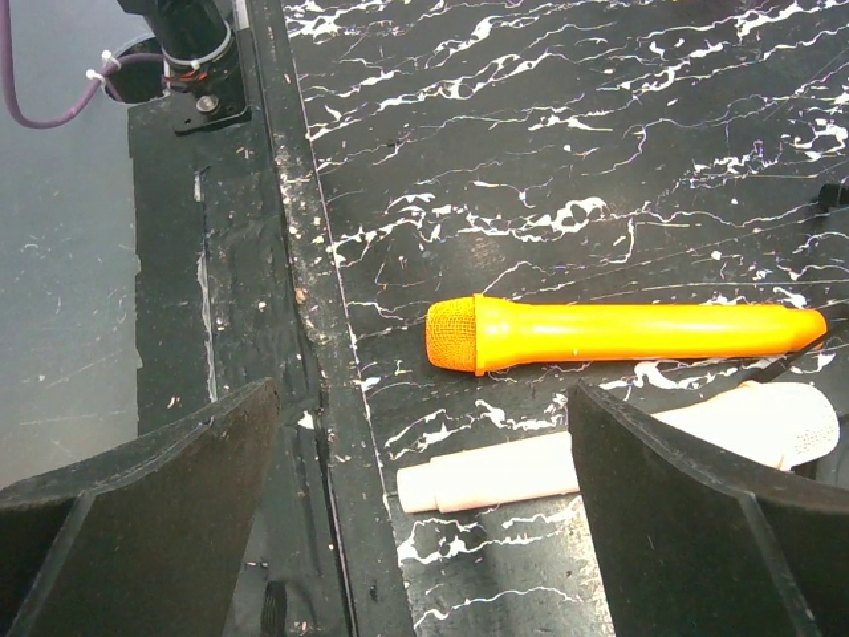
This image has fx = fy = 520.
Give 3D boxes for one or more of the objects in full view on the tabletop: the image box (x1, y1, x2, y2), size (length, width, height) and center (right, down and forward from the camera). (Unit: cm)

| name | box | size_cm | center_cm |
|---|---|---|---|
| orange microphone | [426, 295, 826, 376] | [22.9, 3.9, 4.9] | [11.8, 1.2, 31.3] |

